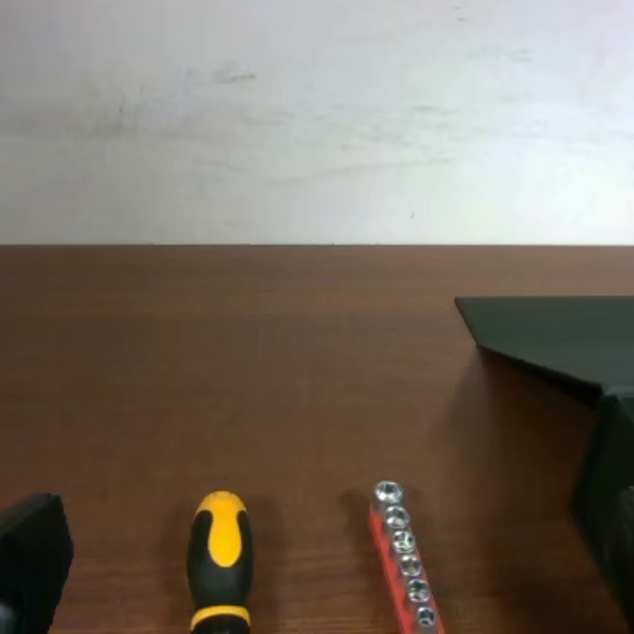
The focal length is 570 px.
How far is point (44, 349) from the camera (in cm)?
44.3
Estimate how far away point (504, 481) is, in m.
0.344
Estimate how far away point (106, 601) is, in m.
0.267
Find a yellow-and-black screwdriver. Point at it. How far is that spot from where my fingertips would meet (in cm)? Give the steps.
Where the fingertips would meet: at (339, 520), depth ≈ 9.5 cm
Yellow-and-black screwdriver: at (219, 566), depth ≈ 25.3 cm
Ahead = object depth - fingertip depth = 25.3 - 9.5 = 15.8 cm
Right of the fingertips ≈ -5.5 cm
Down from the fingertips ≈ 7.6 cm
Distance = √(ahead² + right² + down²) = √(15.8² + (-5.5)² + 7.6²) = 18.4 cm
